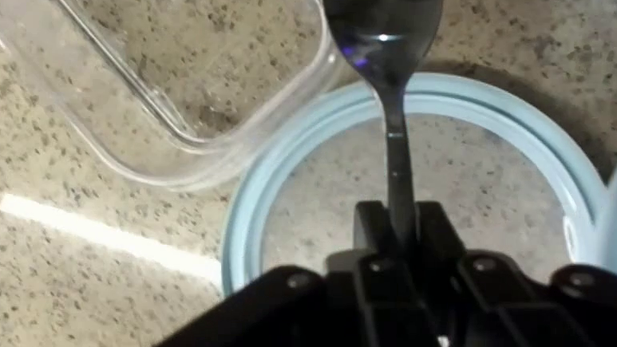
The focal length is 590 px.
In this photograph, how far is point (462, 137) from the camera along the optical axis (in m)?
0.280

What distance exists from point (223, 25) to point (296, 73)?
0.144 ft

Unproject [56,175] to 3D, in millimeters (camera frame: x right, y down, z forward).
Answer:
(-136, 1, 314)

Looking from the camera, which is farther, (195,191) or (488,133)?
(195,191)

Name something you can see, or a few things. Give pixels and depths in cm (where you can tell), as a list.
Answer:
- blue-rimmed lid (502, 100): 26.7 cm
- clear plastic container (167, 116)

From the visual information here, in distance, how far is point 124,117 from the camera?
0.305 meters

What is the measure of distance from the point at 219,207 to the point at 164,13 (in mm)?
102

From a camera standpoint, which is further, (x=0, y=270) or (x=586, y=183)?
(x=0, y=270)

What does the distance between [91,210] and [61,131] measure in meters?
0.045

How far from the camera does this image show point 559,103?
273mm

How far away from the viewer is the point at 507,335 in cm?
10.4

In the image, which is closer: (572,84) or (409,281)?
(409,281)

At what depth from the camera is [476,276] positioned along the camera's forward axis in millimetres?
127

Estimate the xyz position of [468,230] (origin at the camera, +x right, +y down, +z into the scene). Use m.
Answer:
(0.077, 0.027, 0.284)

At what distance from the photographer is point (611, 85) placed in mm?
269

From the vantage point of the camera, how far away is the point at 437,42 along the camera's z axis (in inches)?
10.97

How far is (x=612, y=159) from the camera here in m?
0.272

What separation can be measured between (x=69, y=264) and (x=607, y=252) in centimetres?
26.2
